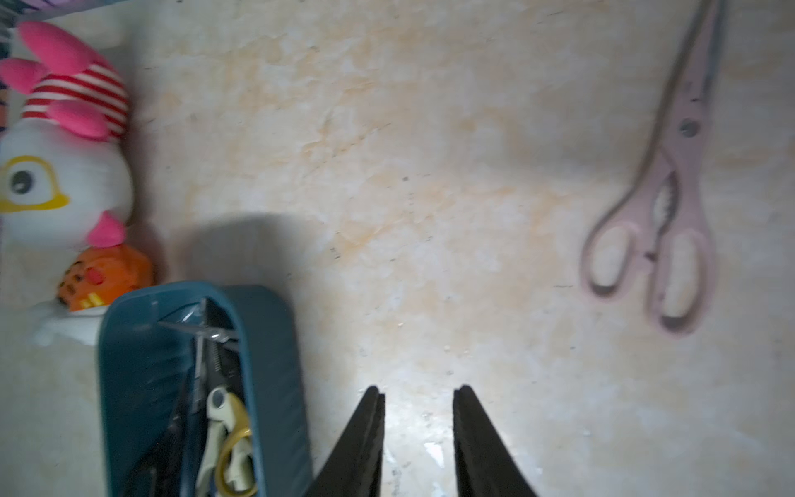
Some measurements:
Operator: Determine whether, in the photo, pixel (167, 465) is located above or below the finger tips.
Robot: In the photo, pixel (167, 465) is below the finger tips.
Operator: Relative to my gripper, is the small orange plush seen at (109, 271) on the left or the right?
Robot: Easy: left.
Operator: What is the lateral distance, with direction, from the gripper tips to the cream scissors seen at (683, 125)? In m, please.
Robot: 0.183 m to the right, approximately.
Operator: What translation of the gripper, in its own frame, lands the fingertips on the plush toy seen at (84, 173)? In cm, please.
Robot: In the gripper's frame, the offset from the fingertips to the plush toy seen at (84, 173) is 29.5 cm to the left, 2.9 cm up and 19.2 cm forward.
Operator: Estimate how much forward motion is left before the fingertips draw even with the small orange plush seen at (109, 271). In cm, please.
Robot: 15.9 cm from the fingertips.
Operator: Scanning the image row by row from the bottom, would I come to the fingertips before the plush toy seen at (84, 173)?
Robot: Yes.
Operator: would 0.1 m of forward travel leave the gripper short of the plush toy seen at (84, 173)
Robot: Yes.
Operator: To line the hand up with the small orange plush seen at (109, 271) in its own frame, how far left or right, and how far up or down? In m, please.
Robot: It's 0.278 m to the left and 0.050 m down in the gripper's frame.
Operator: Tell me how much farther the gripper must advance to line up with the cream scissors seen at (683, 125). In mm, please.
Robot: 134 mm ahead.
